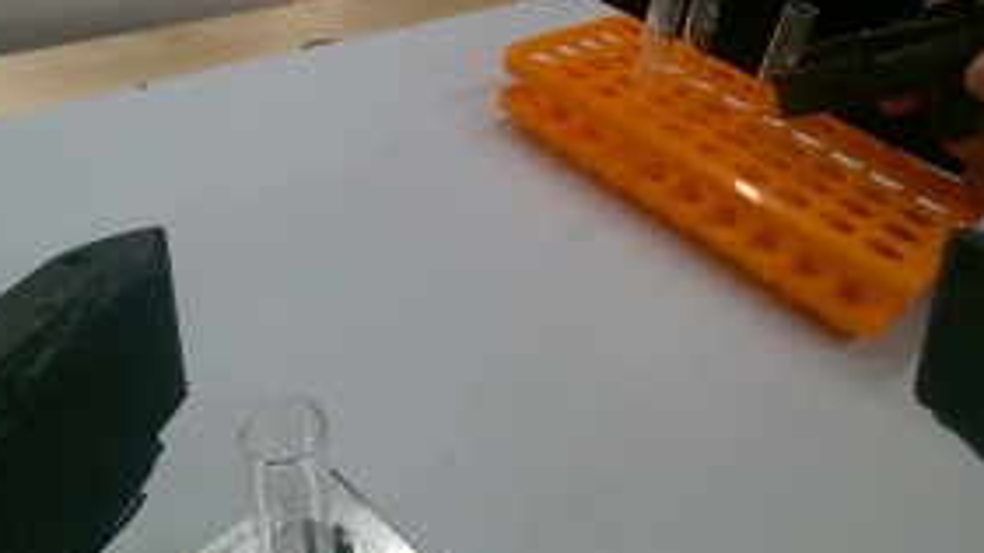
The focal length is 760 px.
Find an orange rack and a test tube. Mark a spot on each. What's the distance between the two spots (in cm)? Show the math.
Orange rack: at (796, 197), depth ≈ 36.1 cm
Test tube: at (281, 435), depth ≈ 13.3 cm
Offset in the image plane ≈ 19.6 cm
Depth offset = 36.1 - 13.3 = 22.8 cm
Straight-line distance = √(offset in the image plane² + depth offset²) = √(19.6² + 22.8²) = 30.1 cm
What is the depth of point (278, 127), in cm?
41.4
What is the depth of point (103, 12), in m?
1.94
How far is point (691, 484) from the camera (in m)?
0.28
